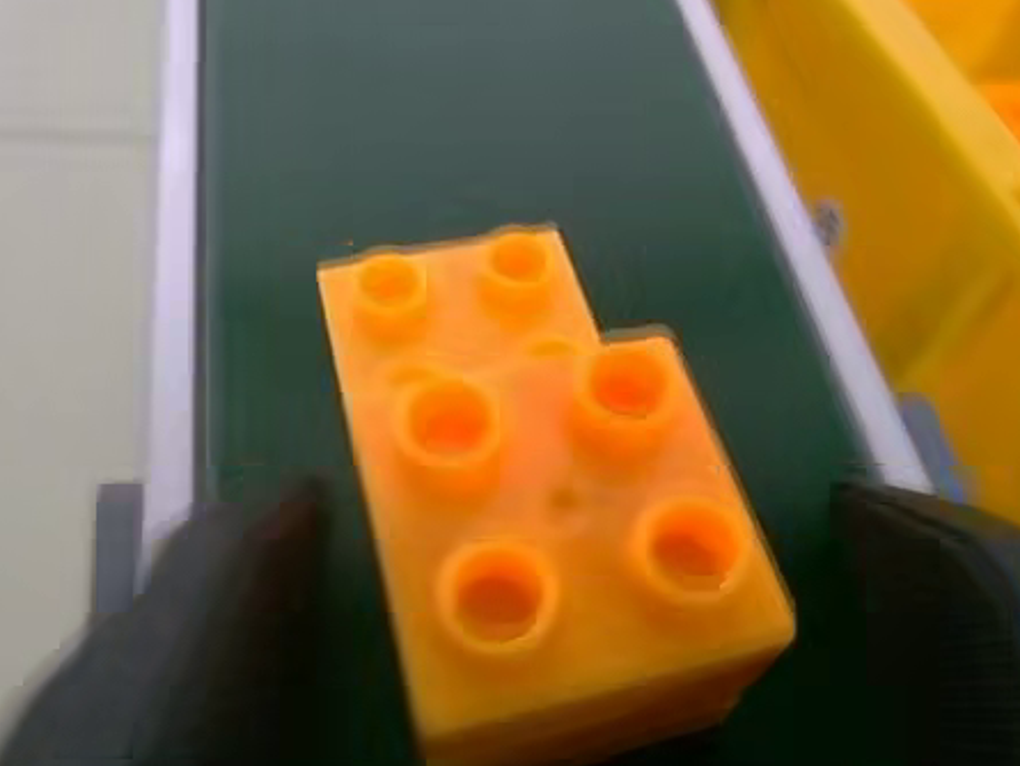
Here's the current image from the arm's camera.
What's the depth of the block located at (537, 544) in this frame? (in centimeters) 8.5 centimeters.
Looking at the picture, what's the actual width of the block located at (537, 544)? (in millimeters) 36 millimeters.
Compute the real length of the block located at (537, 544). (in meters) 0.060 meters.
